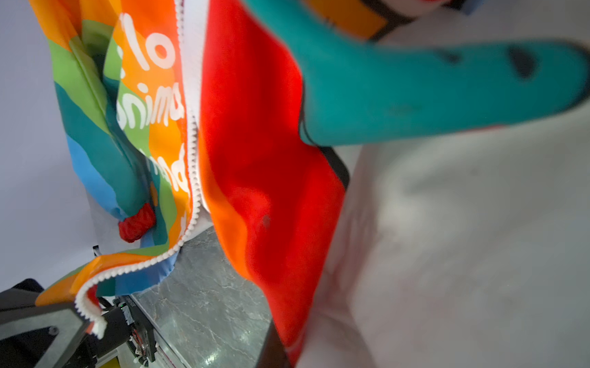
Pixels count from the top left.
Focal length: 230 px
1. Is the surface at (221, 267) nearer the camera than the surface at (116, 324) is?
Yes
2. Would the surface at (177, 141) be farther from the viewpoint than the surface at (43, 236)?
No
3. Depth to the surface at (55, 72), please. Report lengths in millimetres. Reply in plain English.
Approximately 203 millimetres.
4. How much distance lies between the surface at (177, 141) and the surface at (221, 267), point to point in millimetres? Reply in plain English.
roughly 106 millimetres
5. please estimate depth for the surface at (59, 16)
Report lengths in millimetres. Reply in plain English.
It's about 194 millimetres away.
6. What distance separates the surface at (255, 324) from the camera in millimetres? Reply in plain English.
181 millimetres from the camera.
7. How far is the surface at (59, 16) located from the surface at (43, 236) in millimetres? Reply in plain English.
The distance is about 617 millimetres.
